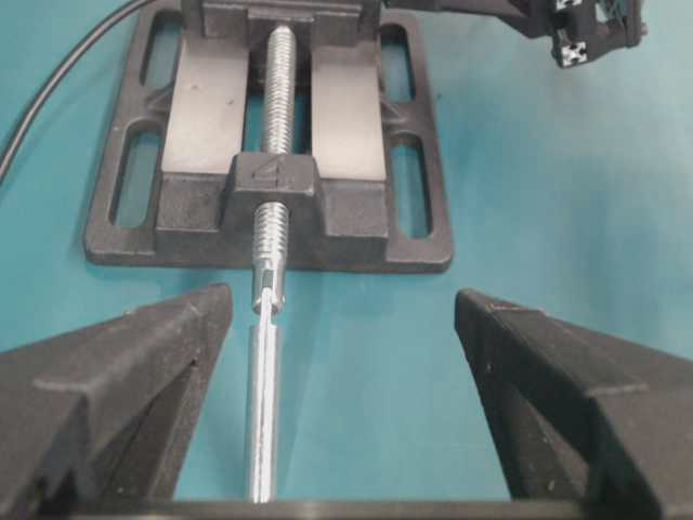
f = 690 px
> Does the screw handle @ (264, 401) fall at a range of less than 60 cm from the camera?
Yes
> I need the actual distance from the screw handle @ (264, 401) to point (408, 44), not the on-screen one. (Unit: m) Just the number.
0.25
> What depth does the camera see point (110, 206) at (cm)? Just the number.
31
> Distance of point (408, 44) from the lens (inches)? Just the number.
16
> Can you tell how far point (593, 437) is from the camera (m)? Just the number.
0.10
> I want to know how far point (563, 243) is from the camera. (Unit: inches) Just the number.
13
